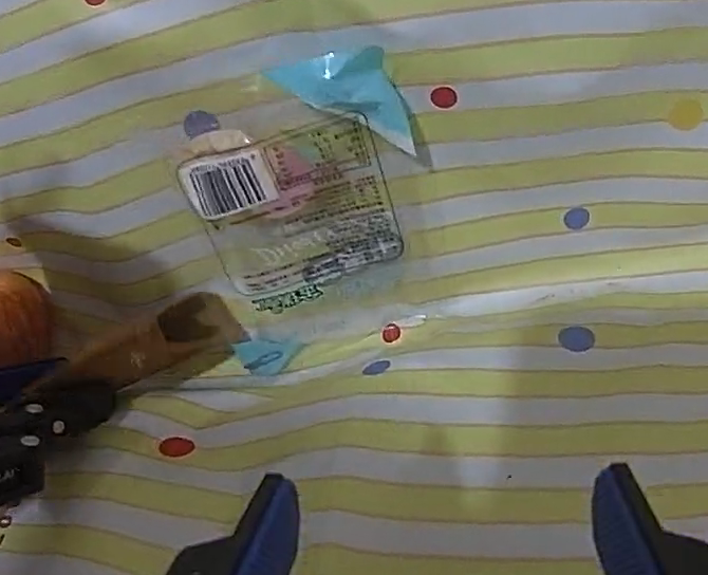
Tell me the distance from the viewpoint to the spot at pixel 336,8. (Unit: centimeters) 21.6 cm or so.
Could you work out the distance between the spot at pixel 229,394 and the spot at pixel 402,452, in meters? My estimate is 0.097 m.
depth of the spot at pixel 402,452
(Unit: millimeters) The depth is 224 mm.
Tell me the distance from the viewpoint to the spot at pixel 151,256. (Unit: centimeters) It's roughly 28.9 cm from the lens.
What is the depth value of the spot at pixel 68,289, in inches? Maybe 12.7 in.
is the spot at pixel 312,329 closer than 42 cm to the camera Yep.
